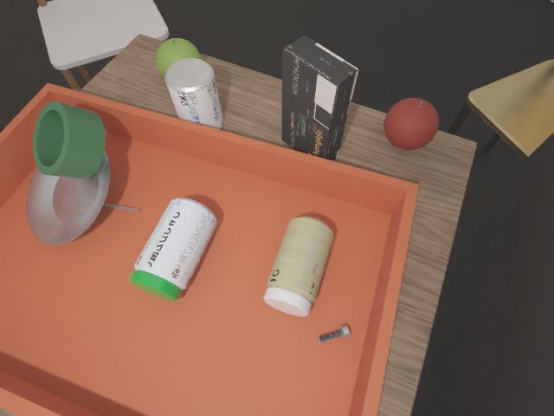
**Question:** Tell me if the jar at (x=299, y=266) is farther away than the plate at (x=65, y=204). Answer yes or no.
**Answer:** No

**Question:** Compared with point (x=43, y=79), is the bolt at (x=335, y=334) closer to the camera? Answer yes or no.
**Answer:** Yes

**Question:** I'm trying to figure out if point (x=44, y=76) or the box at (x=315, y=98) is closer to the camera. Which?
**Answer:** The box at (x=315, y=98)

